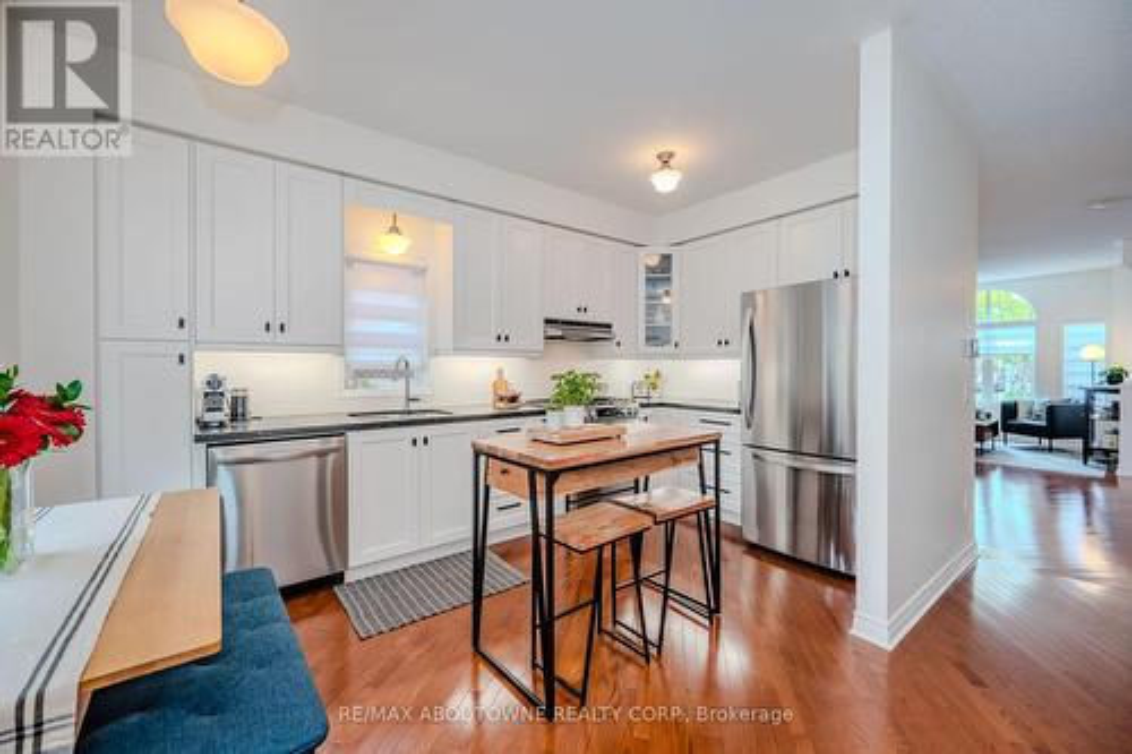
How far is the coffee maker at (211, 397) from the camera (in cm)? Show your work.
Edge pixels: (217, 373), (210, 428)
Actual size ≈ 31.5 cm
Size in the image = √((217 - 210)² + (428 - 373)²) = 55 px
Focal length ≈ 480 px
Depth = focal length × actual size / size in the image = 480 × 31.5 / 55 = 274.9 cm
